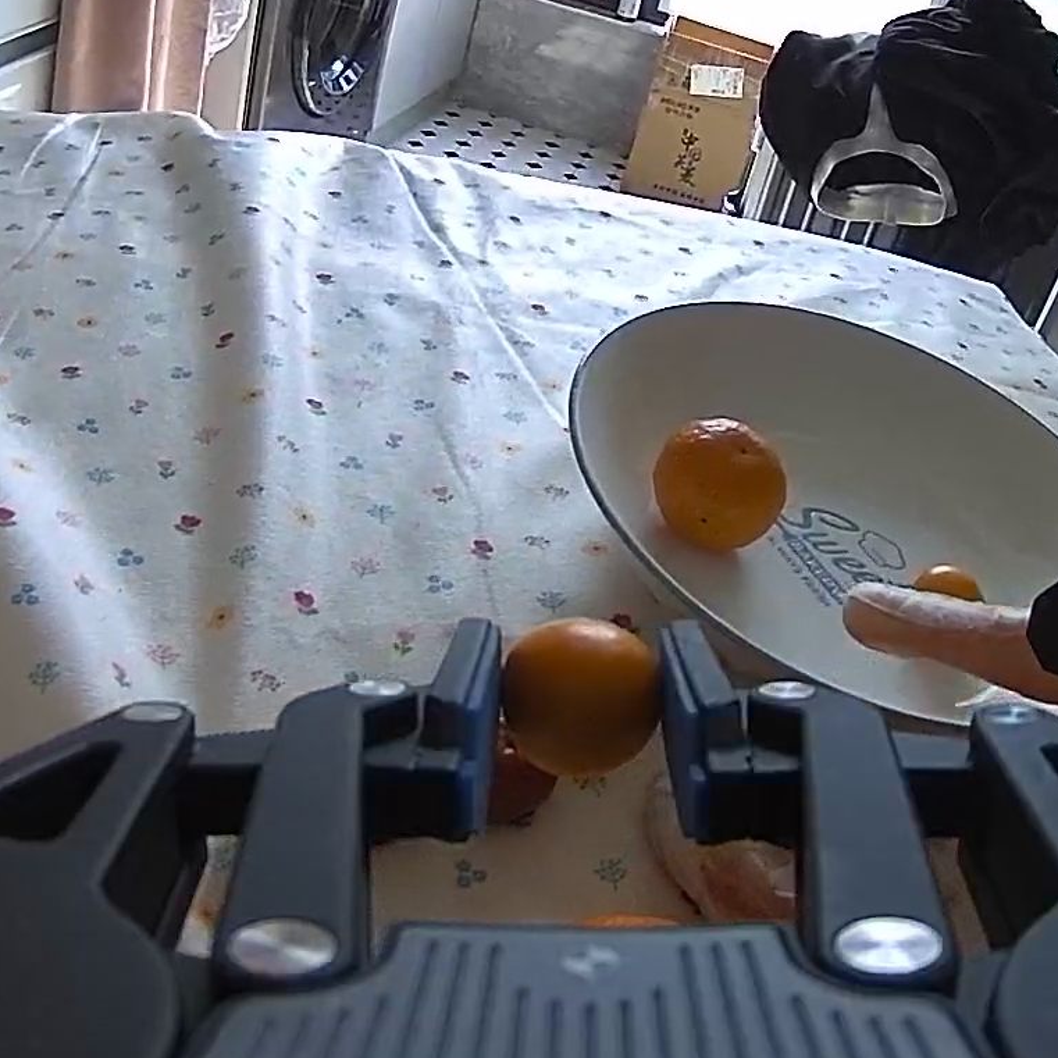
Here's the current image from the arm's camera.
Question: Would a 7 cm slot accommodate the small orange at (718, 478) widthwise?
a. Yes
b. No
Answer: a. Yes

Question: Depth estimate for the black garment at (972, 84), please.
a. 208.5 cm
b. 676.3 cm
c. 375.5 cm
d. 115.7 cm
Answer: d. 115.7 cm

Question: Please identify which of the plate at (911, 466) and the small orange at (718, 478) is nearest the camera.
a. the small orange
b. the plate
Answer: a. the small orange

